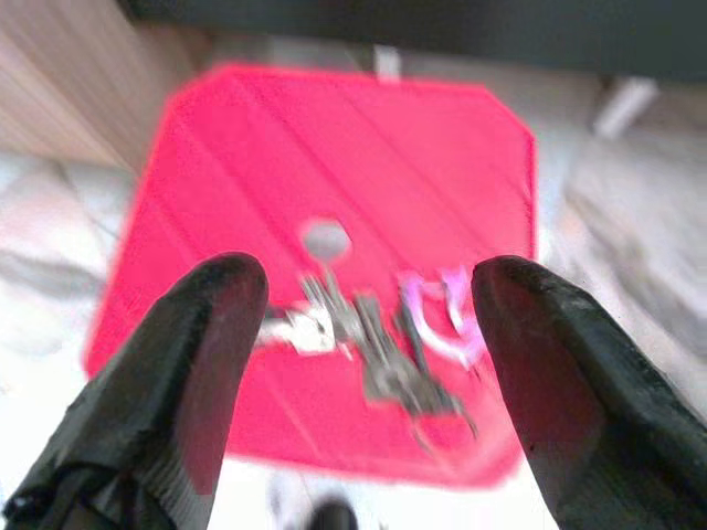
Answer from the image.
**Question:** Which lies at the greater depth: the spot at x=92, y=141 or the spot at x=173, y=170?
**Answer:** The spot at x=92, y=141.

**Question:** Estimate depth: the spot at x=634, y=276. Use cm.
**Answer:** 75.7 centimeters, roughly.

**Question:** How far does the camera sit from the spot at x=317, y=262 in cm?
**Answer:** Maybe 26.8 centimeters.

**Question:** distance from camera to the spot at x=699, y=221 in cm?
**Answer:** Looks like 79.5 centimeters.

